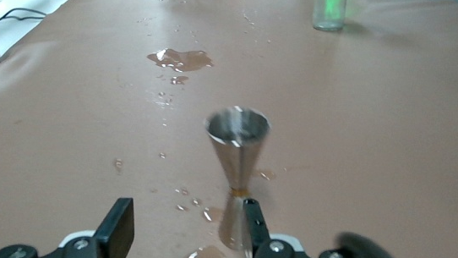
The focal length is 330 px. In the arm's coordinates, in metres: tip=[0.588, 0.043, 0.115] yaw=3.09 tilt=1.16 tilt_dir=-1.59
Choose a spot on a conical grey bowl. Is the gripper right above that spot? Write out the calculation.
Conical grey bowl: pixel (237, 140)
Going straight down, the gripper lands: below the picture
Error right in the picture ≈ 0.034 m
Error up in the picture ≈ 0.140 m
Picture right, in the arm's axes = (cos(yaw), sin(yaw)) = (cos(3.09), sin(3.09)) = (-0.999, 0.052)
Picture up, in the arm's axes = (-sin(yaw), cos(yaw)) = (-0.052, -0.999)
Move = error right × picture right + error up × picture up = 0.034 × (-0.999, 0.052) + 0.140 × (-0.052, -0.999) = (-0.041, -0.138) m
Goal = tip + move = (0.588, 0.043) + (-0.041, -0.138) = (0.547, -0.095) m
Length of the move = √((-0.041)² + (-0.138)²) = 0.144 m
Lined up (within 0.02 m)? 0.144 ≥ 0.02, so no
